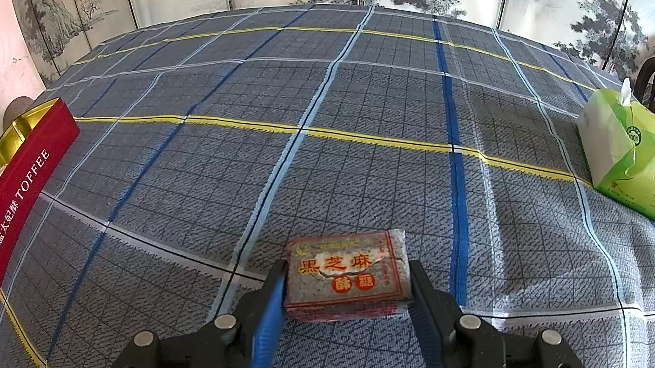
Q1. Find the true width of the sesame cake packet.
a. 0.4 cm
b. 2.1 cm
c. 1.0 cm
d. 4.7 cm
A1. d.

